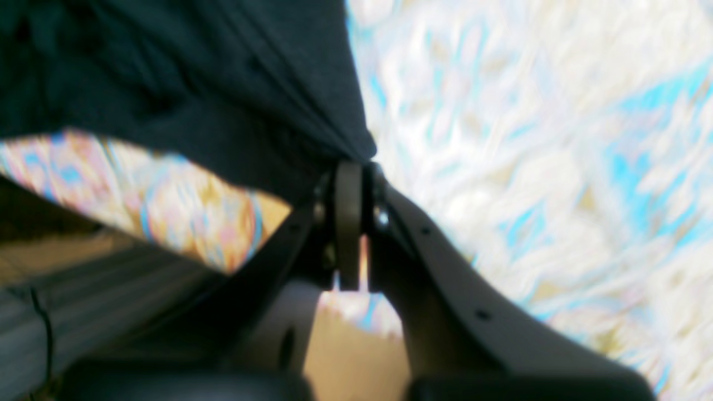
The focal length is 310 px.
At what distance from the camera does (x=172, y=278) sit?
34.2cm

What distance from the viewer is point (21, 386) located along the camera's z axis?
209 mm

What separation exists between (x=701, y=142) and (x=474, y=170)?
0.10m

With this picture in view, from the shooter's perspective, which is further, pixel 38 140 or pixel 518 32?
pixel 38 140

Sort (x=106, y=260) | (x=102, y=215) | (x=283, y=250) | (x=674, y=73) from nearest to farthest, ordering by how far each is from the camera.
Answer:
(x=283, y=250) < (x=674, y=73) < (x=102, y=215) < (x=106, y=260)

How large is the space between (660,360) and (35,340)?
1.314 ft

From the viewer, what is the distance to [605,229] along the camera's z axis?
15.6cm

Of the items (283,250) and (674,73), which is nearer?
(283,250)

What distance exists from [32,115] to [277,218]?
0.561ft

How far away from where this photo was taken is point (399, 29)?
0.16m

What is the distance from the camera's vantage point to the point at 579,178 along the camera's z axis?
155 mm

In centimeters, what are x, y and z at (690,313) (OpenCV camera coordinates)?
(17.2, 5.7, 15.3)

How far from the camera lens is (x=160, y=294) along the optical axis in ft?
1.07

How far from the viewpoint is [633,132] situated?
148mm

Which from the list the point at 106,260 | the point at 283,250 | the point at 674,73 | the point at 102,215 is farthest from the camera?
the point at 106,260

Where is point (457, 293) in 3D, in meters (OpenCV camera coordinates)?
(0.020, 0.018, 0.061)

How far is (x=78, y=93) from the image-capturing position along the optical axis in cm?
18.0

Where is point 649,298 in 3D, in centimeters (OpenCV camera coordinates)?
(15.2, 5.1, 15.6)

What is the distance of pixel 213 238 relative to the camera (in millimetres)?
198

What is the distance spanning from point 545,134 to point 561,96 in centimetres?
2.0

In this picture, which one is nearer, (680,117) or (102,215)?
(680,117)

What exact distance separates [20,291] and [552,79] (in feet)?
1.27

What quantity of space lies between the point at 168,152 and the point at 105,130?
0.04 m
